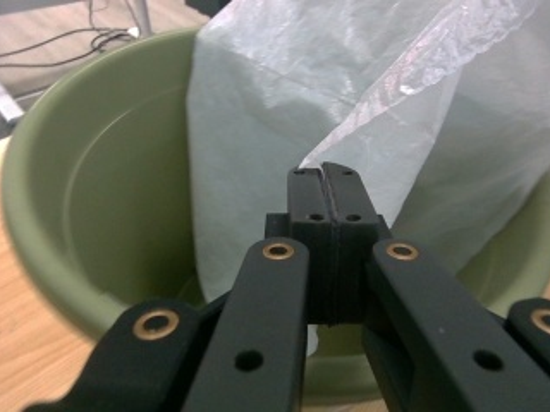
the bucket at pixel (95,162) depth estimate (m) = 0.187
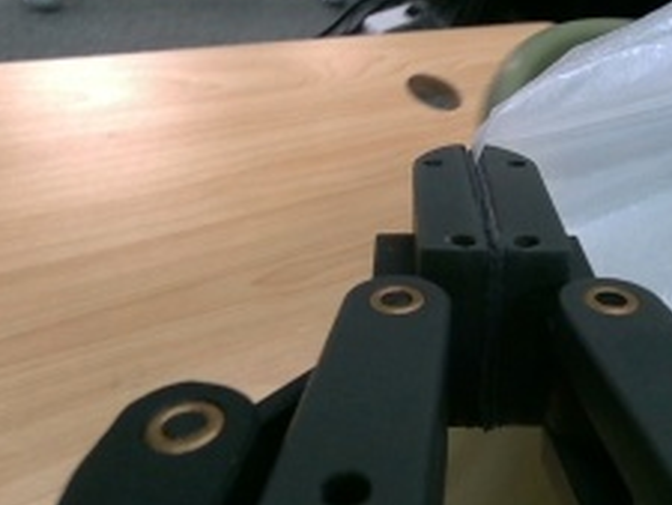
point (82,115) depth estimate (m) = 0.411
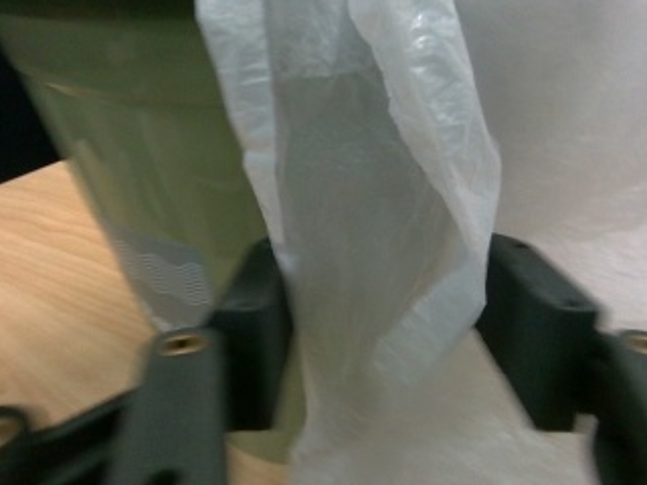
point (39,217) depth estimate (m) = 0.396
